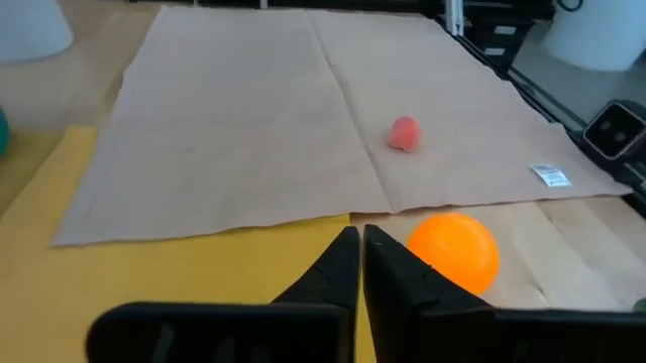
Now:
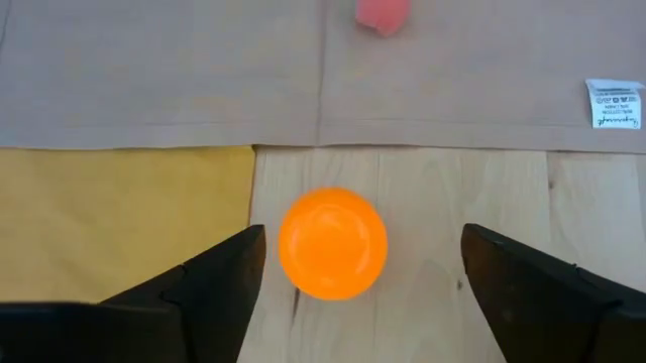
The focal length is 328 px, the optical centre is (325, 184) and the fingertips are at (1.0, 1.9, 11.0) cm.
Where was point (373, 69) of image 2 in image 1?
[410, 168]
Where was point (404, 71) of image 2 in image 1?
[429, 168]
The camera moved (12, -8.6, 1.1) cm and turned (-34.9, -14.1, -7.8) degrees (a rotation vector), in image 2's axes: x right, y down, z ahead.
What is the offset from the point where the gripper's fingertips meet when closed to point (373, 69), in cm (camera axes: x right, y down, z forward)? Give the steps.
Same point in image 1: (410, 168)
Lens distortion: small
With the camera's turn undone = (410, 168) rotated by (34.9, 14.1, 7.8) degrees = (563, -62)
Parallax in x = 563 − 373 = 190 px
Pixels from centre = 563 − 325 = 238 px
Depth = (focal length × move right − pixels from centre × move ahead) ÷ parallax = (328 × 12 − 238 × 1.1) ÷ 190 = (3936 − 261.8) ÷ 190 = 3674.2 ÷ 190 = 19.3 cm
Right of the camera = (x − centre x) × depth ÷ focal length = (373 − 325) × 19.3 ÷ 328 = 2.8 cm
Down from the camera = (y − centre y) × depth ÷ focal length = (69 − 184) × 19.3 ÷ 328 = -6.8 cm
Offset = (right, down, depth) − fingertips = (2.8, -6.8, 19.3) − (1.0, 1.9, 11.0) = (1.8, -8.7, 8.3) cm
Would closing now pinch that exact spot? no
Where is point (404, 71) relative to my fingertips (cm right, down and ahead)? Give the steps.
Same point in image 1: (429, 168)
Lens distortion: small
With the camera's turn undone = (429, 168) rotated by (34.9, 14.1, 7.8) degrees = (593, -61)
Parallax in x = 593 − 404 = 189 px
Pixels from centre = 593 − 325 = 268 px
Depth = (focal length × move right − pixels from centre × move ahead) ÷ parallax = (328 × 12 − 268 × 1.1) ÷ 189 = (3936 − 294.8) ÷ 189 = 3641.2 ÷ 189 = 19.3 cm
Right of the camera = (x − centre x) × depth ÷ focal length = (404 − 325) × 19.3 ÷ 328 = 4.6 cm
Down from the camera = (y − centre y) × depth ÷ focal length = (71 − 184) × 19.3 ÷ 328 = -6.6 cm
Offset = (right, down, depth) − fingertips = (4.6, -6.6, 19.3) − (1.0, 1.9, 11.0) = (3.6, -8.5, 8.3) cm
Would closing now pinch that exact spot? no
